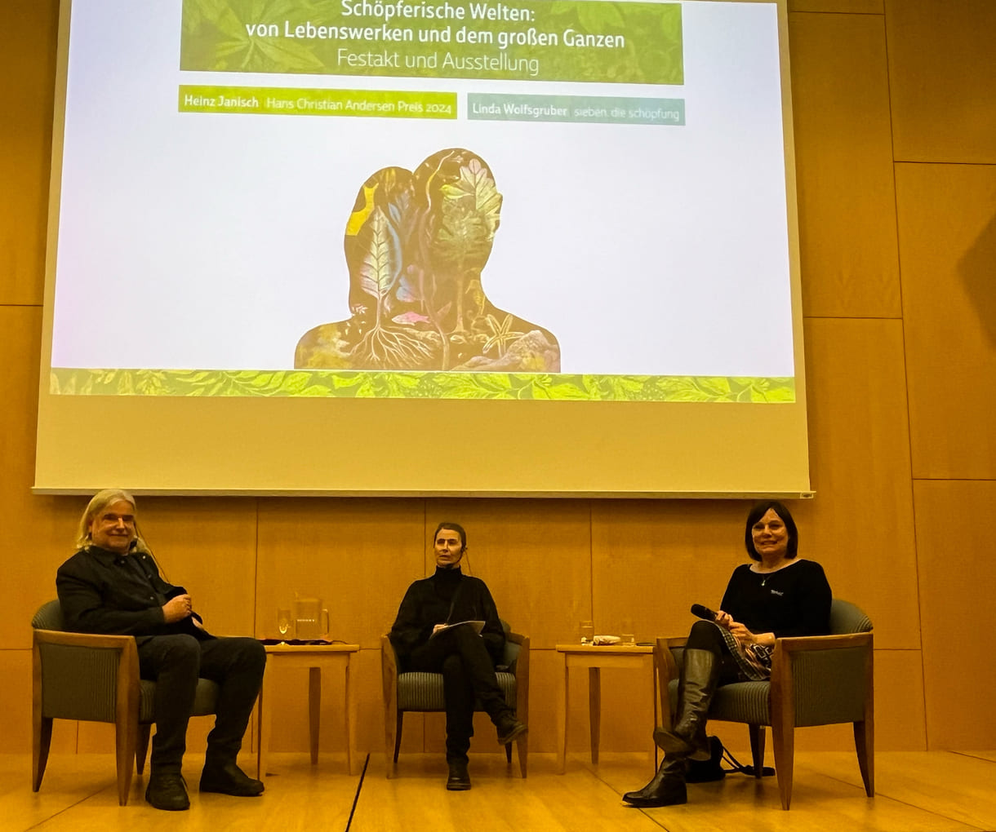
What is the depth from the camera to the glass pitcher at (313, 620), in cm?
420.7
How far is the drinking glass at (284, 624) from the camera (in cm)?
418.0
